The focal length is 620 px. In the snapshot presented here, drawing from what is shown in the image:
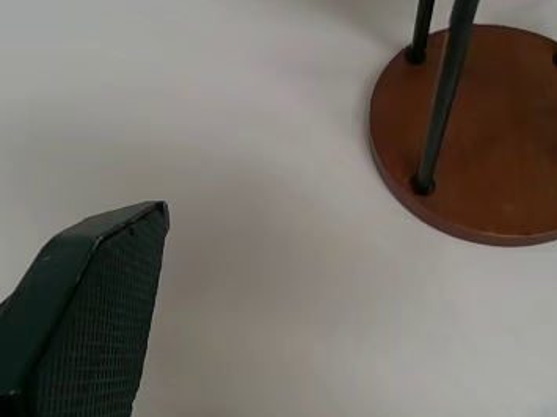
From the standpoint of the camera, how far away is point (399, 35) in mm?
281

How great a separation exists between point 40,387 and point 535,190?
21.2 cm

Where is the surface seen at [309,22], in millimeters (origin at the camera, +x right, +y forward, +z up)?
(15, 287, 88)

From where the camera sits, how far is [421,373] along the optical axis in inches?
8.61

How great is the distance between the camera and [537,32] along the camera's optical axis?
0.28 metres

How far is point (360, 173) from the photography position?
0.837 ft

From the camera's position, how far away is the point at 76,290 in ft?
0.23

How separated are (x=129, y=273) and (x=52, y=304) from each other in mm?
20

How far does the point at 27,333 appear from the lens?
66 millimetres

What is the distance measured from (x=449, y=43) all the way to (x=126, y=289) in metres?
0.12

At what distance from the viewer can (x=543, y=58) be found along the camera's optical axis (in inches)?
10.22

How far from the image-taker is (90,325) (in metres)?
0.07

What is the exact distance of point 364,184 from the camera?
25.3 cm

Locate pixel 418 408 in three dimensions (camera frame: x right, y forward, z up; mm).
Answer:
(48, 214, -69)

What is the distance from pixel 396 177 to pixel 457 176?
0.02m

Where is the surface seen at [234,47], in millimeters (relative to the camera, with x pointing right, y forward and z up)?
(-20, 285, 75)
